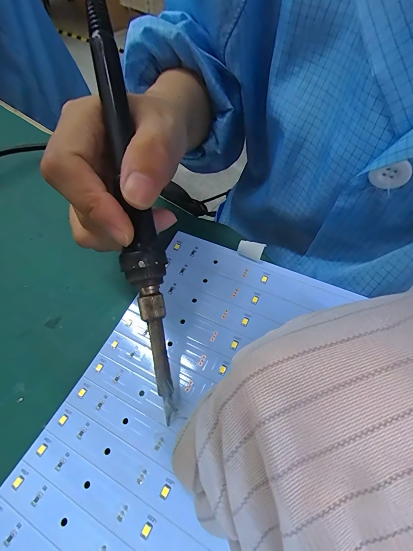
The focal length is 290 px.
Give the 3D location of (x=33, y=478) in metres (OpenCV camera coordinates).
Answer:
(-0.083, 0.097, 0.138)

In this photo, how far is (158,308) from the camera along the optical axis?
143 mm

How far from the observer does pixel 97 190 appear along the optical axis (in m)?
0.125

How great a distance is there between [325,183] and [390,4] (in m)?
0.093

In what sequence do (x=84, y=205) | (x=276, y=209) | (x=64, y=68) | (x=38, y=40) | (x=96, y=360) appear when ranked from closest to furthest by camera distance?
(x=84, y=205)
(x=96, y=360)
(x=276, y=209)
(x=38, y=40)
(x=64, y=68)

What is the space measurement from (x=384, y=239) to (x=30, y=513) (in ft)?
0.830

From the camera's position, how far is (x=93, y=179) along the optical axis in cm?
12.5

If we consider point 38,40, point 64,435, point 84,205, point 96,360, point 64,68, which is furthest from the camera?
point 64,68

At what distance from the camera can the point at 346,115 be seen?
0.577ft

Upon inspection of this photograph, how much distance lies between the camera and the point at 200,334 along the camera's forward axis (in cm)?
17.2

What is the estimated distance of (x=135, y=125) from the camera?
0.142 m

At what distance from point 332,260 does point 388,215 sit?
0.228ft

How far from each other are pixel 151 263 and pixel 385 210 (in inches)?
5.89

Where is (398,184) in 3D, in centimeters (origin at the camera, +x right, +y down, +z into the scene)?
(10.7, -5.1, 16.8)

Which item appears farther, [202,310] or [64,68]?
[64,68]

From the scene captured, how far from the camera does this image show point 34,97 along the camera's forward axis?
658 mm

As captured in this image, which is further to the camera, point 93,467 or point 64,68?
point 64,68

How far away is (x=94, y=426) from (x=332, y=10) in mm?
266

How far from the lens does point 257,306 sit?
0.177 meters

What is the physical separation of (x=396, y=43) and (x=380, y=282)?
0.424ft

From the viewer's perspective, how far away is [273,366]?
0.285 ft

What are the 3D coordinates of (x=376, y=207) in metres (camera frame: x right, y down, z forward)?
(0.106, -0.043, 0.187)
